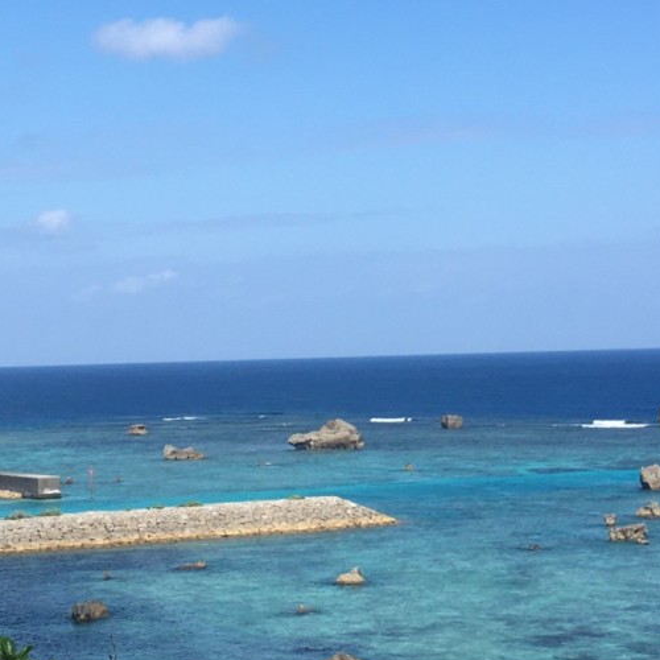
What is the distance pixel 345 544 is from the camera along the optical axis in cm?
6302

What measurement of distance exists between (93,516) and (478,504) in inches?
1005

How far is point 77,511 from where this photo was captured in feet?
242

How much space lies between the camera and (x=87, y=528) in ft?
210

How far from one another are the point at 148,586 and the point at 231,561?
656 cm

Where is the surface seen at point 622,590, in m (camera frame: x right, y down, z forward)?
(11.99, 10.74, 51.84)

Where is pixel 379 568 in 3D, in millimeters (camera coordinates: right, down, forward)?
(2197, 10848, 56436)

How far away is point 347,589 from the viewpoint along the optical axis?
51602 millimetres

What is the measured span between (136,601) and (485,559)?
17.9m

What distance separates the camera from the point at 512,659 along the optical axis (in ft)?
133

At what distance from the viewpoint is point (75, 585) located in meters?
52.9

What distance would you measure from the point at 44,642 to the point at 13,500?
36.8 metres

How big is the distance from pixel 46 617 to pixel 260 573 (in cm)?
1157

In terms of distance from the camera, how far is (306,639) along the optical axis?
1694 inches

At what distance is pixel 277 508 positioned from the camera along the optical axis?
68913mm

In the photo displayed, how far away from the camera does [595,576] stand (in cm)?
5482

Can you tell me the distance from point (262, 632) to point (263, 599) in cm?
589

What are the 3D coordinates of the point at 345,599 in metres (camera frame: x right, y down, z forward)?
(0.56, 10.81, 49.59)
